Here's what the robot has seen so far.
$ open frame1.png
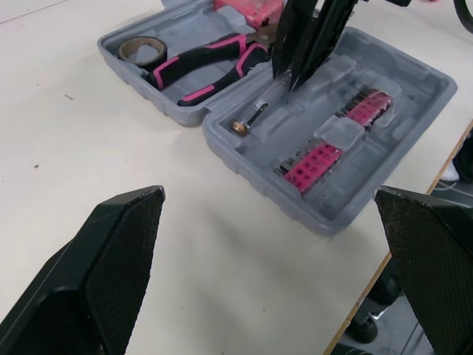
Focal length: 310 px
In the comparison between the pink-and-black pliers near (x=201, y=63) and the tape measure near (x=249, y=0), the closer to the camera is the pink-and-black pliers.
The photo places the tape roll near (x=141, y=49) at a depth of 27.7 centimeters.
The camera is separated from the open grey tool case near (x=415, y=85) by 26.6 centimeters.
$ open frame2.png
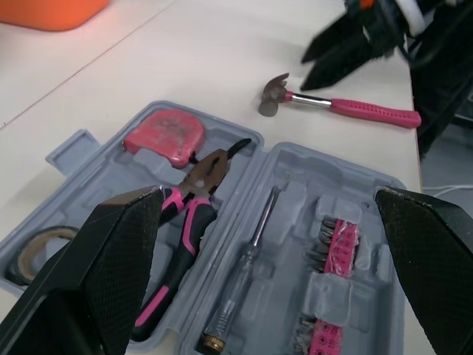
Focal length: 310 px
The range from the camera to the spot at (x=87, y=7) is 43.0 centimeters.
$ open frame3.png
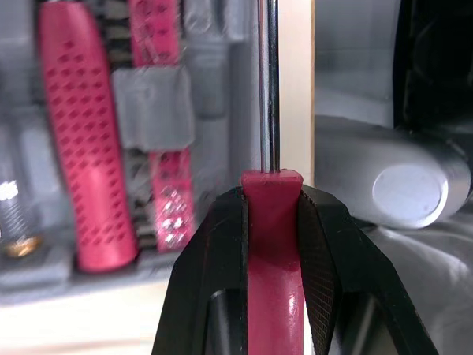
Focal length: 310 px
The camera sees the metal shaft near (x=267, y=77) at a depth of 8.6 centimeters.
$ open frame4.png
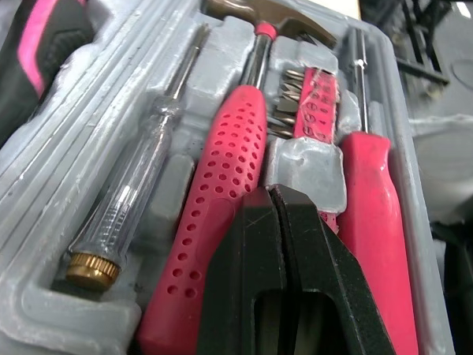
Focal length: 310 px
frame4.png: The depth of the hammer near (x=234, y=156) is 10.4 centimeters.
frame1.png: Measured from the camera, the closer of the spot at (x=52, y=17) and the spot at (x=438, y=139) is the spot at (x=438, y=139).
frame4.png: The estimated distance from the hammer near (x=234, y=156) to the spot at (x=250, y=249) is 4.5 centimeters.
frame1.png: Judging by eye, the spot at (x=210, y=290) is 17.4 centimeters from the camera.
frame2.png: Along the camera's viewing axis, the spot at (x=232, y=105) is 34.4 centimeters out.
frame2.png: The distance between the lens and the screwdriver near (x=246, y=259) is 21.3 centimeters.
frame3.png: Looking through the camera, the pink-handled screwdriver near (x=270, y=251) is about 9.1 centimeters away.
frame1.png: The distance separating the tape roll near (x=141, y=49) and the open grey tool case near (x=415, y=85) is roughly 24.3 centimeters.
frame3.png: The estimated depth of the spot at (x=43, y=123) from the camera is 11.8 centimeters.
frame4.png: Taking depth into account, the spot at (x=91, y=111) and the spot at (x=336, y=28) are 14.7 centimeters apart.
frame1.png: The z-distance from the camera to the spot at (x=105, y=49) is 25.6 centimeters.
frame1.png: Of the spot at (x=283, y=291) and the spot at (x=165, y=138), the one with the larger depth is the spot at (x=165, y=138).
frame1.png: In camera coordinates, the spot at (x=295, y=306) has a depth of 17.2 centimeters.
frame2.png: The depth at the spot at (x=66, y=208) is 22.9 centimeters.
